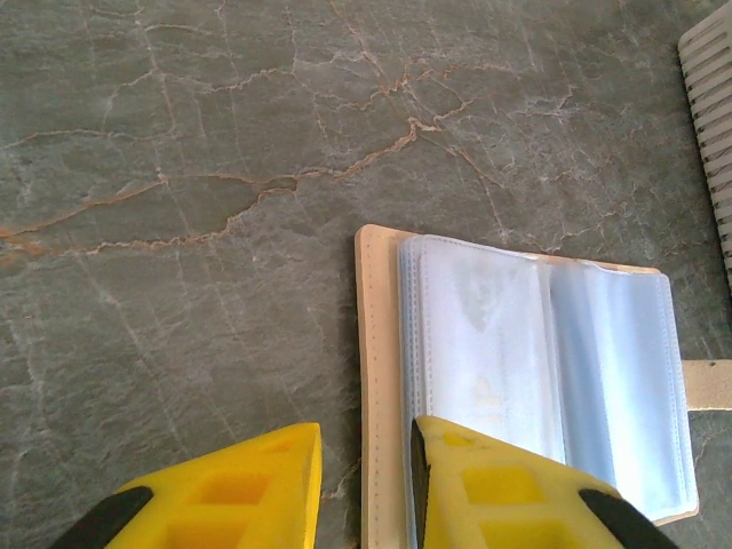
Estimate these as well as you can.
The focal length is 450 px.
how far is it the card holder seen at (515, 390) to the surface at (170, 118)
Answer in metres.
0.130

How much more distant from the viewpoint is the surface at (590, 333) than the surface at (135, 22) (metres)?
0.047

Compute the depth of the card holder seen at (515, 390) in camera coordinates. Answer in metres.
0.143

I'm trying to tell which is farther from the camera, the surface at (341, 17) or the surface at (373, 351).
surface at (341, 17)

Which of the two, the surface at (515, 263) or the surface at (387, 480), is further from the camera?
surface at (515, 263)

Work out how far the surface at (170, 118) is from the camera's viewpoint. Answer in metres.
0.120

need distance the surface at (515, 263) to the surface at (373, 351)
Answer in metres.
0.062

